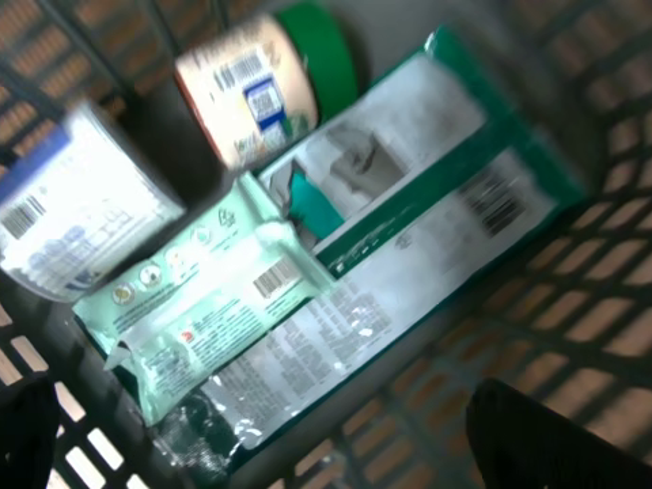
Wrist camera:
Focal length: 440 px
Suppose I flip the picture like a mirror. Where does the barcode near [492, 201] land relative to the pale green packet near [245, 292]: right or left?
Left.
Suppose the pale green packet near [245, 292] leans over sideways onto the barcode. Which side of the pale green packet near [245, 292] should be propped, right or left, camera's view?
Right.
